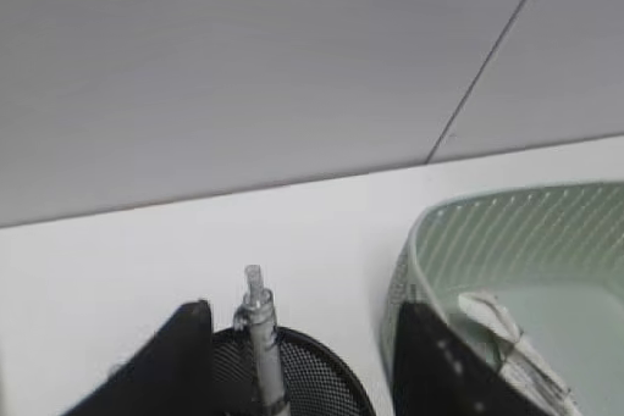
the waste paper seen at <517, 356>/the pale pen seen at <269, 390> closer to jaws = pale pen
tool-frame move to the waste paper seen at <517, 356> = right by 11.8 cm / down by 13.0 cm / forward by 16.8 cm
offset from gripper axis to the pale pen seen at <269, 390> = left by 1.1 cm / down by 7.6 cm
